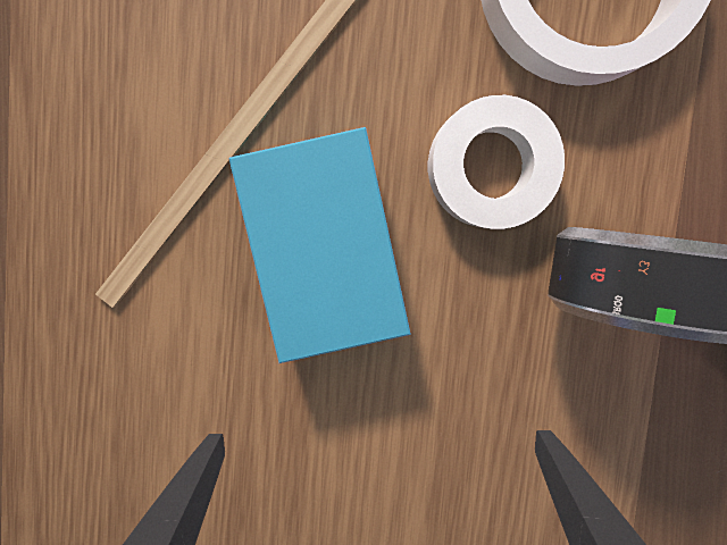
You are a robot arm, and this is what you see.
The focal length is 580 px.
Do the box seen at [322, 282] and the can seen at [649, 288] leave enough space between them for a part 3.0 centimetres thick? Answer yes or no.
Yes
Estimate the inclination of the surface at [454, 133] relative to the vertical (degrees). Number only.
90
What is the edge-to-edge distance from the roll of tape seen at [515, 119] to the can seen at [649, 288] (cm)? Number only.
1.3
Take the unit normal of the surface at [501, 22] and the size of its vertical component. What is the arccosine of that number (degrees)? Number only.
90
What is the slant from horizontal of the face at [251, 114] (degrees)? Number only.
0
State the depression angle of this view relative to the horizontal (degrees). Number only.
84
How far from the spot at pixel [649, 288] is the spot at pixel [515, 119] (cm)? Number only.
9.6
